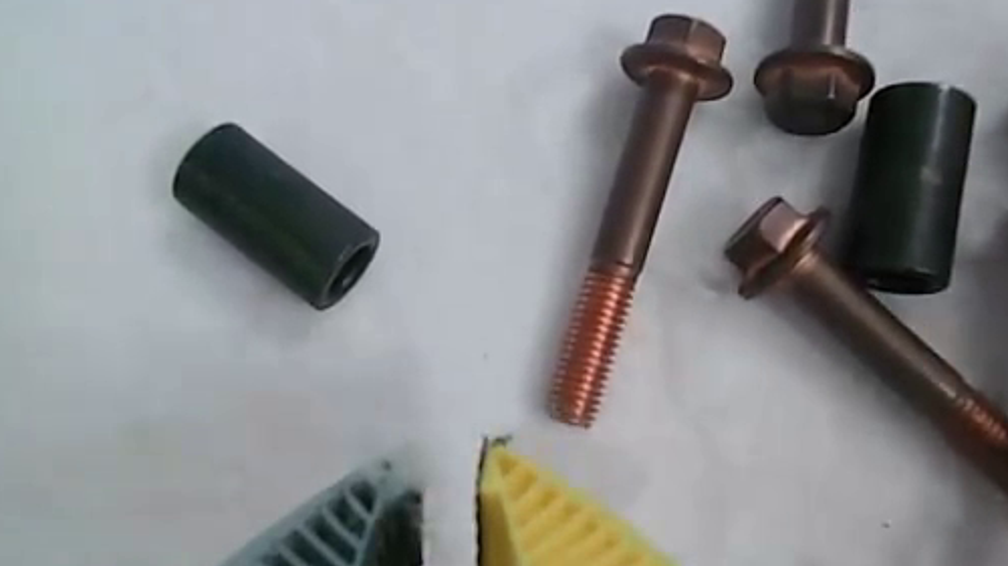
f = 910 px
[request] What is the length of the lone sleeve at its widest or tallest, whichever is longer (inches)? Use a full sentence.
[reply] The length of the lone sleeve is about 1.5 inches.
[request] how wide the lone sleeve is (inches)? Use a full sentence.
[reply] A gripper closing on the lone sleeve needs an opening of about 0.7 inches.
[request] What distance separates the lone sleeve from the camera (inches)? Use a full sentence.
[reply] From the viewpoint of this photo, the lone sleeve is 6.4 inches away.
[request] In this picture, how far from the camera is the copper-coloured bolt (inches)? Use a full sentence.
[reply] The copper-coloured bolt appears at a camera distance of 6.7 inches.
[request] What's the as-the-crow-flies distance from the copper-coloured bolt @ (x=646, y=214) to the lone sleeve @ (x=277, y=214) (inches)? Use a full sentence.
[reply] A straight line from the copper-coloured bolt to the lone sleeve would be 2.7 inches long.
